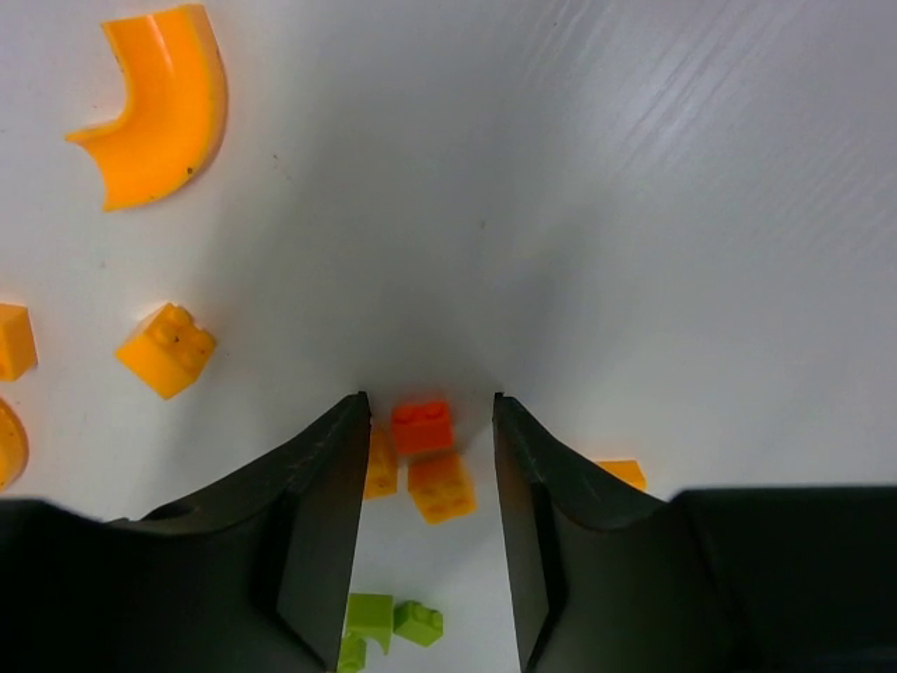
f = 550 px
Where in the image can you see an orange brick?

(442, 487)

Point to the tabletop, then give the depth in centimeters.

(673, 211), 13 cm

